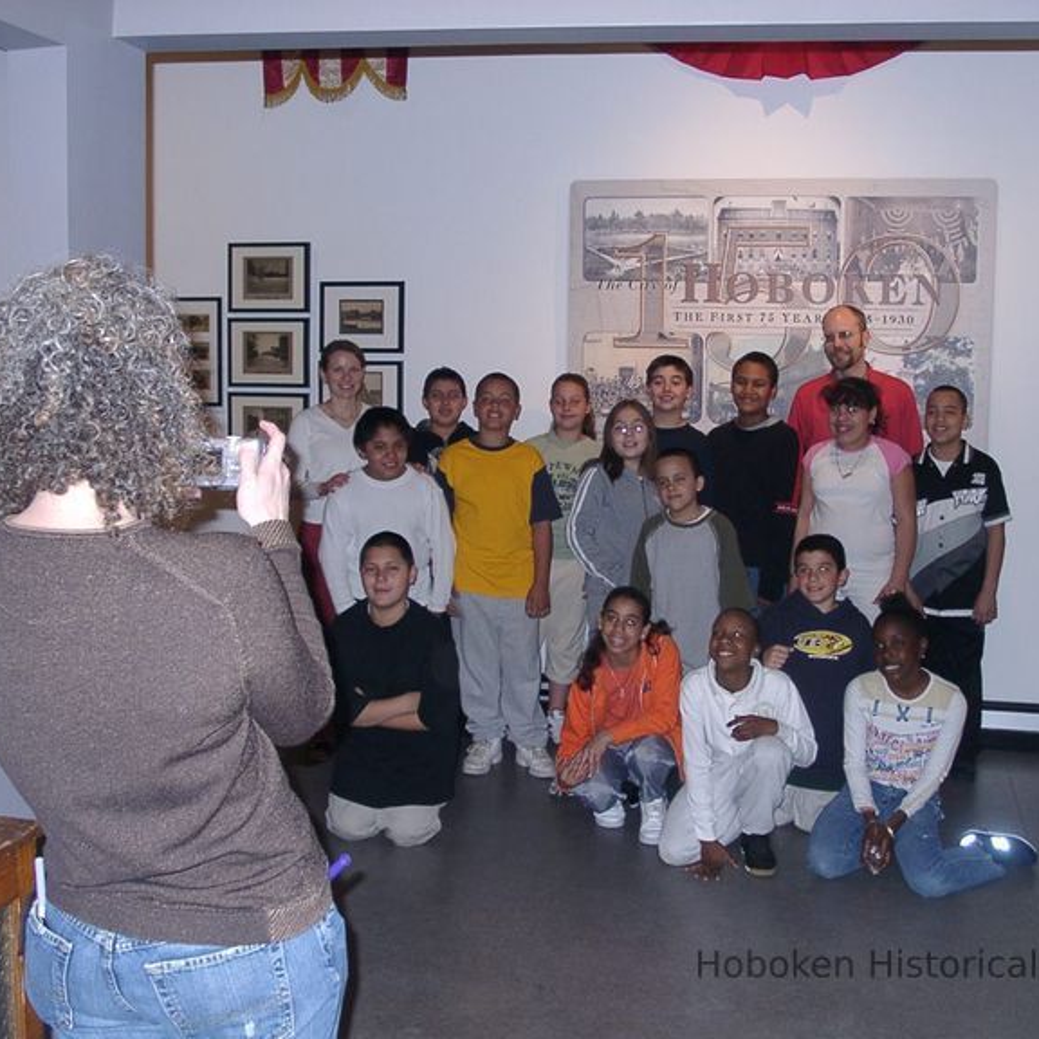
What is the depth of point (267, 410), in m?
5.715
